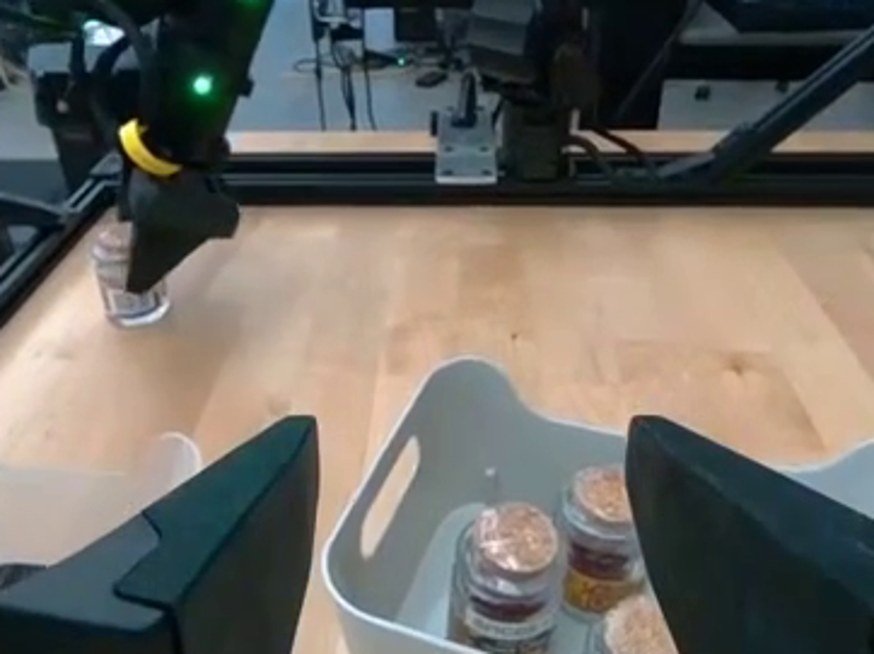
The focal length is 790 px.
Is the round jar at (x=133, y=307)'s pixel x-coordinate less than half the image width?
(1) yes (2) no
(1)
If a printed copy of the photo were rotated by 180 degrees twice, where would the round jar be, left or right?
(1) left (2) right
(1)
